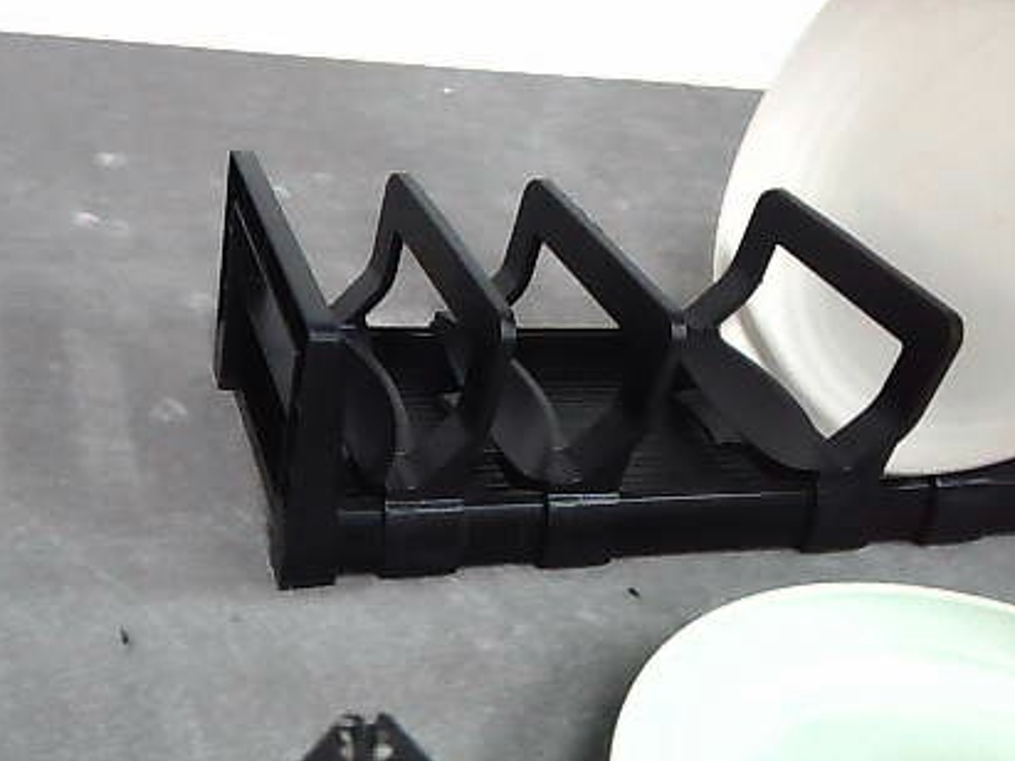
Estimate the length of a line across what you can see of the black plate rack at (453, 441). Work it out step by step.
Actual size ≈ 23.1 cm
Edges: (216, 372), (960, 322)
Size in the image = √((960 − 216)² + (372 − 322)²) = 746 px
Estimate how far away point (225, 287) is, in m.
0.373
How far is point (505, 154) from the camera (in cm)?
62.1
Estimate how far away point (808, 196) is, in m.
0.421
